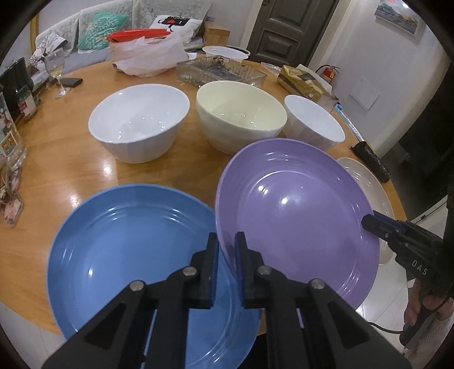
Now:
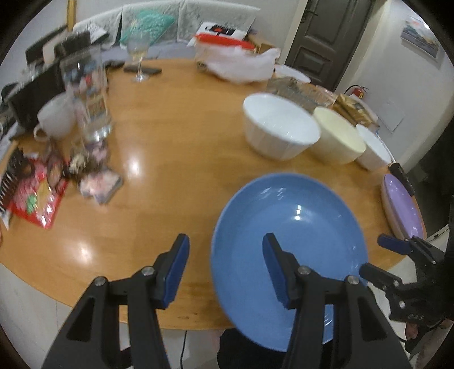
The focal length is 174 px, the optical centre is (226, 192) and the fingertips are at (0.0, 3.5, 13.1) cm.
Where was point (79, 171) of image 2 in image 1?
[2, 201]
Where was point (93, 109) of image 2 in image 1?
[5, 146]
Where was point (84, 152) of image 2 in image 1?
[6, 184]
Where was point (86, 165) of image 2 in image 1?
[5, 196]
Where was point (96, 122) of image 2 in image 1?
[12, 154]
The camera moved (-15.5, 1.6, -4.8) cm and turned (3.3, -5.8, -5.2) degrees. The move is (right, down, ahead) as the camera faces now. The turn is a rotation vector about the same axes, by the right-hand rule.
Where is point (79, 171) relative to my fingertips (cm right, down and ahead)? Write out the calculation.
In image 1: (2, 201)
Lens distortion: too large to triangulate
Depth: about 17.0 cm
Right of the camera: about -19.7 cm
Down from the camera: about -2.8 cm
Offset = (right, down, depth) - fingertips = (-19.7, -2.8, 17.0) - (0.0, 3.5, 13.1) = (-19.7, -6.3, 3.9) cm
Between the fingers? no
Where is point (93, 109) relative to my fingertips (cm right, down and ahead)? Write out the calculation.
In image 1: (5, 146)
Lens distortion: too large to triangulate
Depth: about 17.1 cm
Right of the camera: about -18.8 cm
Down from the camera: about -11.7 cm
Offset = (right, down, depth) - fingertips = (-18.8, -11.7, 17.1) - (0.0, 3.5, 13.1) = (-18.8, -15.2, 4.0) cm
Between the fingers? no
